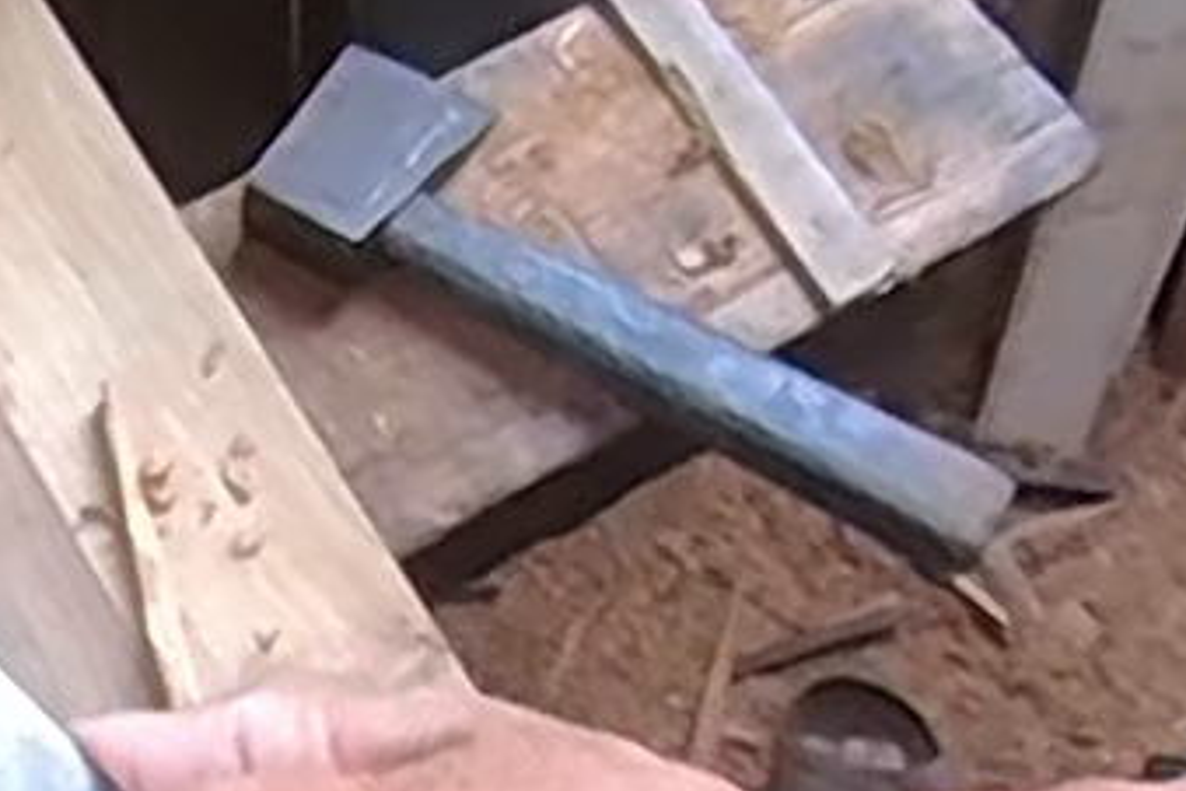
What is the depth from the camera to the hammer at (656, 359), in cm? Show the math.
Edges: (284, 122), (1024, 495)
Physical size across the view: about 34.1 cm
Size in the image = sqrt((1024 - 284)^2 + (495 - 122)^2) = 829 px
Focal length: about 2200 px
Distance from the camera = focal length * physical size / size in the image = 2200 * 34.1 / 829 = 90.5 cm
